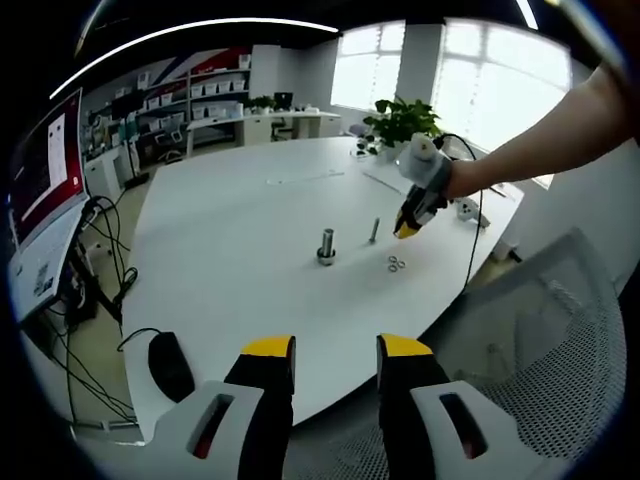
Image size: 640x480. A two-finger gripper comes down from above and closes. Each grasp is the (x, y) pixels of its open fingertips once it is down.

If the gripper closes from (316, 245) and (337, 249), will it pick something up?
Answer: Yes

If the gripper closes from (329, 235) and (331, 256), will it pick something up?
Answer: Yes

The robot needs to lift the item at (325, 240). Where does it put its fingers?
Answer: [[314, 246], [340, 246]]

